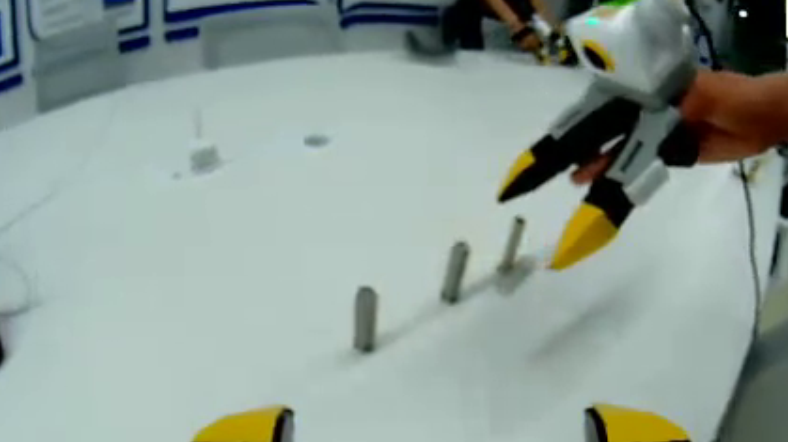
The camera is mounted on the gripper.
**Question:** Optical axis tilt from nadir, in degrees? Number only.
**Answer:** 56

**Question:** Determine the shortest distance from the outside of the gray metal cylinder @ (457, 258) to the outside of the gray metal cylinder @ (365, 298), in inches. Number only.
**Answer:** 3

